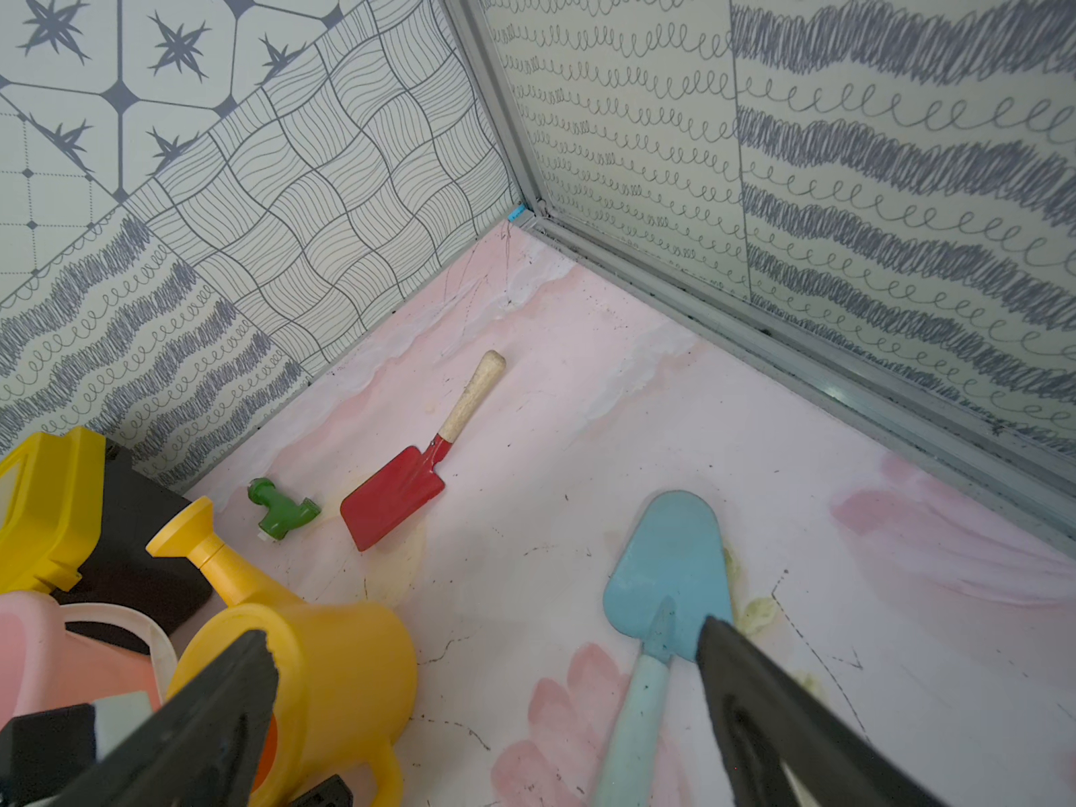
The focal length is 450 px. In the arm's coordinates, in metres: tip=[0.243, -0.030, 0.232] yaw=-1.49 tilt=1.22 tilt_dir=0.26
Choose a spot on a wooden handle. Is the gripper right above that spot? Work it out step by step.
Wooden handle: at (488, 374)
Where the gripper would land: (663, 756)
Offset right in the image ≈ -0.081 m
Offset up in the image ≈ 0.261 m
Image right, in the arm's axes = (cos(yaw), sin(yaw)) = (cos(-1.49), sin(-1.49)) = (0.081, -0.997)
Image up, in the arm's axes = (-sin(yaw), cos(yaw)) = (0.997, 0.081)
Move = offset right · image right + offset up · image up = -0.081 · (0.081, -0.997) + 0.261 · (0.997, 0.081) = (0.254, 0.102) m
Goal = tip + move = (0.243, -0.030) + (0.254, 0.102) = (0.497, 0.072) m
Length of the move = √(0.254² + 0.102²) = 0.274 m
Lined up (within 0.02 m)? 0.274 ≥ 0.02, so no
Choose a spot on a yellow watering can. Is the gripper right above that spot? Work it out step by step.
Yellow watering can: at (340, 648)
Where the gripper would land: (663, 756)
Offset right in the image ≈ -0.156 m
Offset up in the image ≈ 0.045 m
Image right, in the arm's axes = (cos(yaw), sin(yaw)) = (cos(-1.49), sin(-1.49)) = (0.081, -0.997)
Image up, in the arm's axes = (-sin(yaw), cos(yaw)) = (0.997, 0.081)
Move = offset right · image right + offset up · image up = -0.156 · (0.081, -0.997) + 0.045 · (0.997, 0.081) = (0.032, 0.159) m
Goal = tip + move = (0.243, -0.030) + (0.032, 0.159) = (0.275, 0.129) m
Length of the move = √(0.032² + 0.159²) = 0.162 m
Lined up (within 0.02 m)? 0.162 ≥ 0.02, so no
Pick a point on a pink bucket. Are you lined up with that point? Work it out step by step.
Pink bucket: at (4, 665)
Where the gripper would land: (663, 756)
Offset right in the image ≈ -0.397 m
Offset up in the image ≈ 0.046 m
Image right, in the arm's axes = (cos(yaw), sin(yaw)) = (cos(-1.49), sin(-1.49)) = (0.081, -0.997)
Image up, in the arm's axes = (-sin(yaw), cos(yaw)) = (0.997, 0.081)
Move = offset right · image right + offset up · image up = -0.397 · (0.081, -0.997) + 0.046 · (0.997, 0.081) = (0.014, 0.400) m
Goal = tip + move = (0.243, -0.030) + (0.014, 0.400) = (0.257, 0.370) m
Length of the move = √(0.014² + 0.400²) = 0.400 m
Lined up (within 0.02 m)? 0.400 ≥ 0.02, so no
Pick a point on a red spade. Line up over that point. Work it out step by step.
Red spade: at (407, 483)
Where the gripper would land: (663, 756)
Offset right in the image ≈ -0.181 m
Offset up in the image ≈ 0.197 m
Image right, in the arm's axes = (cos(yaw), sin(yaw)) = (cos(-1.49), sin(-1.49)) = (0.081, -0.997)
Image up, in the arm's axes = (-sin(yaw), cos(yaw)) = (0.997, 0.081)
Move = offset right · image right + offset up · image up = -0.181 · (0.081, -0.997) + 0.197 · (0.997, 0.081) = (0.182, 0.196) m
Goal = tip + move = (0.243, -0.030) + (0.182, 0.196) = (0.425, 0.166) m
Length of the move = √(0.182² + 0.196²) = 0.267 m
Already lined up (within 0.02 m)? 0.267 ≥ 0.02, so no
